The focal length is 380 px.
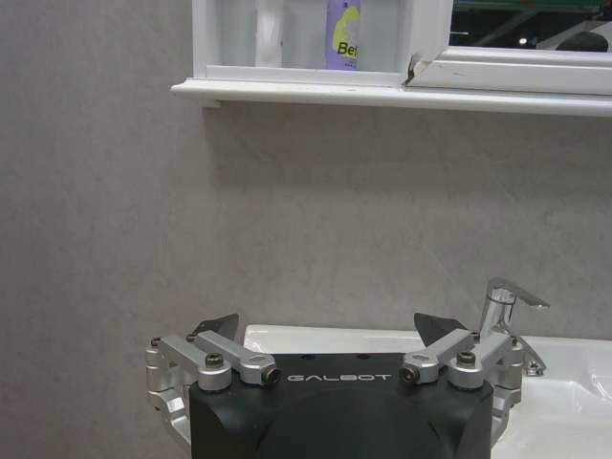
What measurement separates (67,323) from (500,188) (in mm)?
786

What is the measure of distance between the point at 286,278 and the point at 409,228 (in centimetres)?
22.3

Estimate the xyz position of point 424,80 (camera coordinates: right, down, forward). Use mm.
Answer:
(145, -190, 464)

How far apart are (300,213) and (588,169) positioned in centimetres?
46.6

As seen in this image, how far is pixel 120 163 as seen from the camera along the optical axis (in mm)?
608

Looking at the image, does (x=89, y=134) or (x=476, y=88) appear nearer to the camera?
(x=476, y=88)

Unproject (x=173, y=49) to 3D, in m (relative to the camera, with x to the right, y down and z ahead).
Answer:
(-0.206, -0.282, 0.570)

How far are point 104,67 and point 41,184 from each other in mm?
222

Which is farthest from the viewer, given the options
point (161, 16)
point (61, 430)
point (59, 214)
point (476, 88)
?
point (61, 430)

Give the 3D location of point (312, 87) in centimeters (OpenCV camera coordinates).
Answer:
(0.6, -18.2, 46.8)

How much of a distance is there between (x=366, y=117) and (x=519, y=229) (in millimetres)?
314

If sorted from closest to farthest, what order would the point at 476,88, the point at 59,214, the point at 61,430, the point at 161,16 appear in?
the point at 476,88 < the point at 161,16 < the point at 59,214 < the point at 61,430

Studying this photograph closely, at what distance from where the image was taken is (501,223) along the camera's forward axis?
0.613 metres

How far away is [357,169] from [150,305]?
0.428 metres

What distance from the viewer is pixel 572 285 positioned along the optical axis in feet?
2.081

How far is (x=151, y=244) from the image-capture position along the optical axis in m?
0.635

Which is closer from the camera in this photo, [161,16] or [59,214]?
[161,16]

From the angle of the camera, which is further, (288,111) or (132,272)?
(132,272)

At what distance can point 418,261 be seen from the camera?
629 mm

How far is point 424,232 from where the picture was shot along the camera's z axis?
0.618m

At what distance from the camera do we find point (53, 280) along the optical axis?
653 mm

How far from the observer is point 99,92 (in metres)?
0.585

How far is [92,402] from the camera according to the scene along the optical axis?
0.705m
